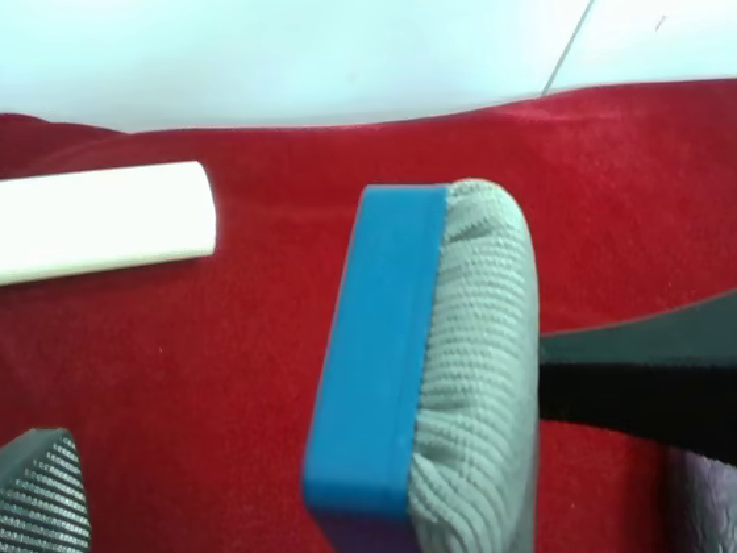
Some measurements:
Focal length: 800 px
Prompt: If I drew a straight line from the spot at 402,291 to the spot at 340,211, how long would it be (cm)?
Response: ~37.5 cm.

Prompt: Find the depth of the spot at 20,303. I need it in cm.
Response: ~40.2 cm.

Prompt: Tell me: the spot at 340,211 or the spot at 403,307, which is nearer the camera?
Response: The spot at 403,307.

